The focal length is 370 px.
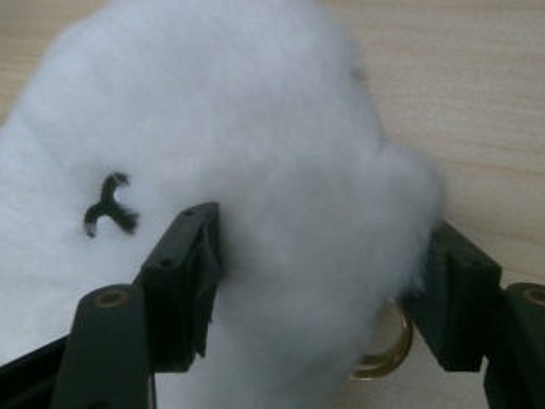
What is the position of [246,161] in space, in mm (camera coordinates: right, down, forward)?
(-7, -12, 104)

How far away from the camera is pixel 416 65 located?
0.377 feet

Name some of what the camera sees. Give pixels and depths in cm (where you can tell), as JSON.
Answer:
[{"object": "gold ring", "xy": [385, 346]}, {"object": "ball", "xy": [251, 171], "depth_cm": 10.4}]

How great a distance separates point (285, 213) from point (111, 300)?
0.05 metres

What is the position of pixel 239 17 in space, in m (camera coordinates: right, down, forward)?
(-0.009, -0.052, 0.103)

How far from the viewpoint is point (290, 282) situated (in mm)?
100

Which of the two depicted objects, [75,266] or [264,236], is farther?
[75,266]

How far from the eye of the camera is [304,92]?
9.8 cm

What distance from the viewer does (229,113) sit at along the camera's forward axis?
0.346ft

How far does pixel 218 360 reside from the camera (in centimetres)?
10.3

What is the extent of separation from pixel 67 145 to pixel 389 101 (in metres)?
0.11

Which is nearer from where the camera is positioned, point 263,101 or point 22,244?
point 263,101

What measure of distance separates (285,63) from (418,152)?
0.05 m

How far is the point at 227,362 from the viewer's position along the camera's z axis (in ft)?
0.34

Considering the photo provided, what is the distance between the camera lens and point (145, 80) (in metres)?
0.11

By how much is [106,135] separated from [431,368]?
130 millimetres

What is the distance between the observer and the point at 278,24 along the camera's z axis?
0.328 ft
